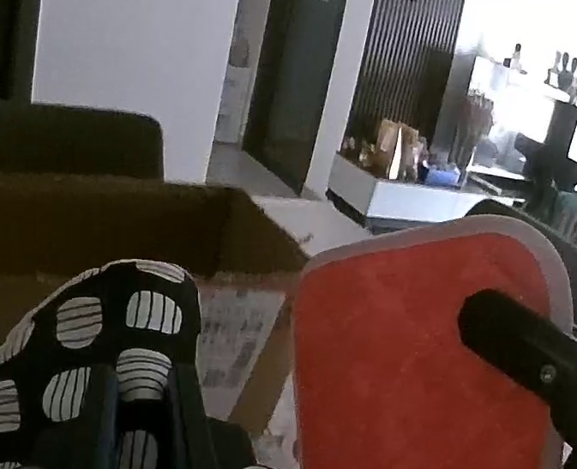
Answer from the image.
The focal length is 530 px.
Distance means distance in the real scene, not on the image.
How far is the spot at pixel (430, 39) from the spot at pixel (383, 42)?
0.4 m.
Depth to the spot at pixel (134, 166), please.
0.8 m.
What's the depth to the spot at pixel (228, 458)?
0.1 m.
What's the depth of the spot at pixel (196, 175) in this frame?
1.7 m.
What depth would a depth sensor at the camera report for the spot at pixel (430, 39)?
2.9 m.
From the camera, how far is the spot at pixel (53, 63)?
1.3 m.
Where along the depth axis is the spot at pixel (383, 42), counting from the camera?
2.8 m.
